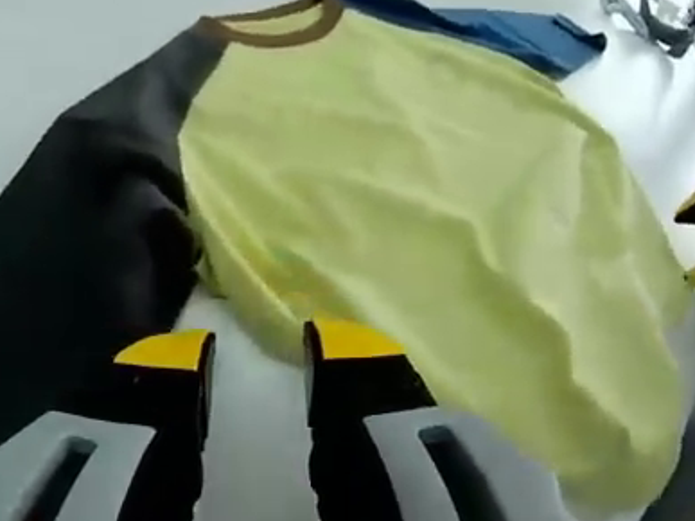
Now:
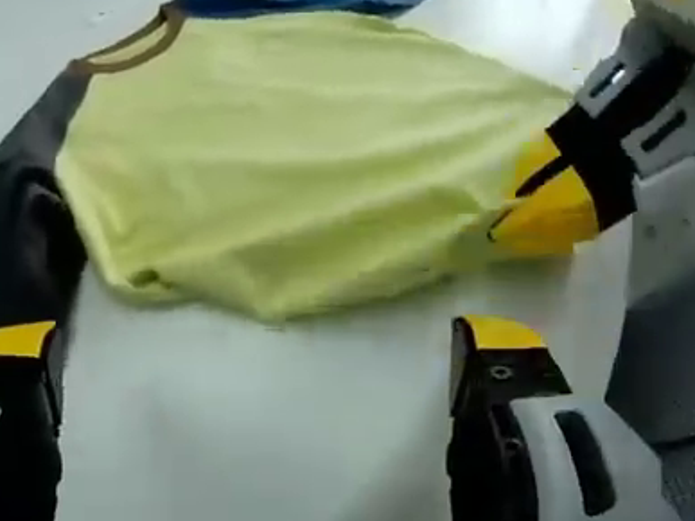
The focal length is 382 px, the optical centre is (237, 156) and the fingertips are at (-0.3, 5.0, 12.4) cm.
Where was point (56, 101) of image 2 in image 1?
[179, 62]
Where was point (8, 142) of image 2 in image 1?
[105, 95]
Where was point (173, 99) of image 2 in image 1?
[325, 101]
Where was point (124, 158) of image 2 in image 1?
[262, 157]
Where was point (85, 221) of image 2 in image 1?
[206, 221]
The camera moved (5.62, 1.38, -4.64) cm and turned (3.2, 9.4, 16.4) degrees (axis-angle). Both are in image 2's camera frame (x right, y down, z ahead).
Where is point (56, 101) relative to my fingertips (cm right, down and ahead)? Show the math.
In image 1: (179, 62)
Lens distortion: too large to triangulate
Depth: about 29.7 cm
Right of the camera: about -15.4 cm
Down from the camera: about -4.7 cm
Offset = (right, down, depth) - fingertips = (-15.4, -4.7, 29.7) - (-0.3, 5.0, 12.4) = (-15.1, -9.7, 17.3) cm
If I closed now, would that point be between the fingertips? no
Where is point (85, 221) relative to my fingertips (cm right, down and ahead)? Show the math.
In image 1: (206, 221)
Lens distortion: too large to triangulate
Depth: about 18.9 cm
Right of the camera: about -8.0 cm
Down from the camera: about 3.4 cm
Offset = (right, down, depth) - fingertips = (-8.0, 3.4, 18.9) - (-0.3, 5.0, 12.4) = (-7.7, -1.6, 6.5) cm
If I closed now, would that point be between the fingertips? no
